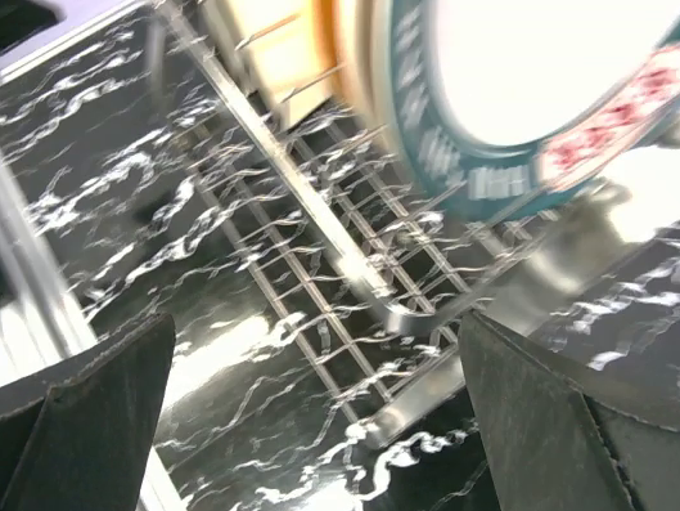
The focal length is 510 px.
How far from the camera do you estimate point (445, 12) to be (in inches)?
5.81

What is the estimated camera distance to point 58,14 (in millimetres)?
417

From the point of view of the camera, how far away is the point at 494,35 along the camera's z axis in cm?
17.2

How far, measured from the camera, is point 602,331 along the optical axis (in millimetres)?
519

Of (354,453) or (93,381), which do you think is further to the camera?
(354,453)

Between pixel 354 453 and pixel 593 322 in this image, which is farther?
pixel 593 322

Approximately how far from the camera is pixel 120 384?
0.352 ft

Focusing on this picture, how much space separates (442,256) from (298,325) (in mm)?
174

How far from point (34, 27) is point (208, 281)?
290 millimetres

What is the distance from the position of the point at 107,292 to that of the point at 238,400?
20.1 cm

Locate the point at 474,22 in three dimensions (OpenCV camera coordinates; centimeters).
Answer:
(4.3, -7.4, 16.1)

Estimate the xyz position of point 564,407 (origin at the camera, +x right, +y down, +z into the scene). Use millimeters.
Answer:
(38, 26, 86)

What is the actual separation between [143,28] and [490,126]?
2.239 ft

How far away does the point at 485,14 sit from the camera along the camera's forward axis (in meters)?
0.163

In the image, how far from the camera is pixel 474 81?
0.176 meters

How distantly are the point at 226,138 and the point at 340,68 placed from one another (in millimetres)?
499

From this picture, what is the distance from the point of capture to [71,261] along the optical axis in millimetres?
582

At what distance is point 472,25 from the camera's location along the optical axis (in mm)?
161

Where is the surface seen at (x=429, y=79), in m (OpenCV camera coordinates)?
(0.028, -0.054, 0.156)

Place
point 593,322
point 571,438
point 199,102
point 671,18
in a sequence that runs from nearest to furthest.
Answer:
1. point 571,438
2. point 671,18
3. point 593,322
4. point 199,102

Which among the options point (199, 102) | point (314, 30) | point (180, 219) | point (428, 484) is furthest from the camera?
point (199, 102)

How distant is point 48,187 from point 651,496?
0.703 meters

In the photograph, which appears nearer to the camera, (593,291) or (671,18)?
(671,18)
